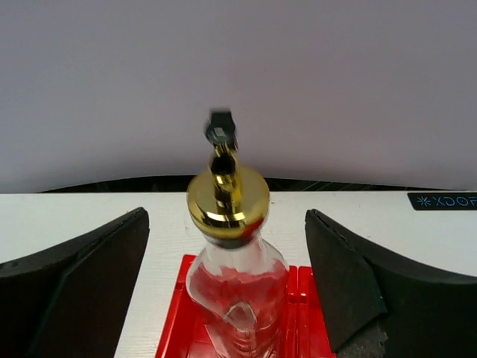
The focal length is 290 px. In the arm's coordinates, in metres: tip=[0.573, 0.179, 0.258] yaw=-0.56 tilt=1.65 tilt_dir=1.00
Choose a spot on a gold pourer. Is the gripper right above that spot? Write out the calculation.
Gold pourer: pixel (229, 195)
Going straight down, the gripper lands at: (245, 345)
Error right in the picture ≈ 0.004 m
Error up in the picture ≈ -0.018 m, after correcting for the viewing angle (in raw pixels, the point is above the landing spot)
Picture right, in the arm's axes = (cos(yaw), sin(yaw)) = (cos(-0.56), sin(-0.56)) = (0.847, -0.531)
Picture up, in the arm's axes = (-sin(yaw), cos(yaw)) = (0.531, 0.847)
Move = error right · picture right + error up · picture up = 0.004 · (0.847, -0.531) + (-0.018) · (0.531, 0.847) = (-0.006, -0.017) m
Goal = tip + move = (0.573, 0.179) + (-0.006, -0.017) = (0.567, 0.162) m
Distance to move = √((-0.006)² + (-0.017)²) = 0.018 m
Lined up (within 0.02 m)? 0.018 < 0.02, so yes
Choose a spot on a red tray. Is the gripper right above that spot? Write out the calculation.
Red tray: pixel (184, 338)
Going straight down, the gripper lands at: (245, 345)
Error right in the picture ≈ -0.059 m
Error up in the picture ≈ -0.005 m, after correcting for the viewing angle (in raw pixels, the point is above the landing spot)
Picture right, in the arm's axes = (cos(yaw), sin(yaw)) = (cos(-0.56), sin(-0.56)) = (0.847, -0.531)
Picture up, in the arm's axes = (-sin(yaw), cos(yaw)) = (0.531, 0.847)
Move = error right · picture right + error up · picture up = -0.059 · (0.847, -0.531) + (-0.005) · (0.531, 0.847) = (-0.053, 0.027) m
Goal = tip + move = (0.573, 0.179) + (-0.053, 0.027) = (0.520, 0.206) m
Distance to move = √((-0.053)² + 0.027²) = 0.059 m
Lined up (within 0.02 m)? 0.059 ≥ 0.02, so no
